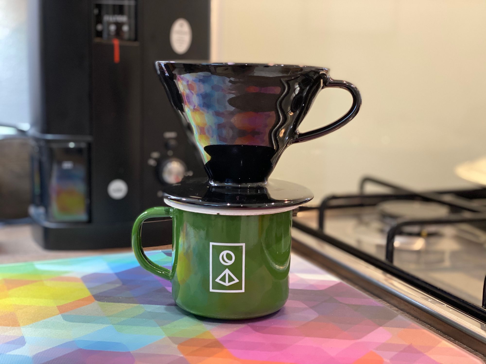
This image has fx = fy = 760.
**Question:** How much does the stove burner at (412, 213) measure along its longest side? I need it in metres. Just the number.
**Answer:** 0.076

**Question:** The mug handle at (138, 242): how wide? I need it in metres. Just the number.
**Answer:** 0.032

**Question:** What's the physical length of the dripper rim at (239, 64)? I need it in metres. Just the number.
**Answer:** 0.114

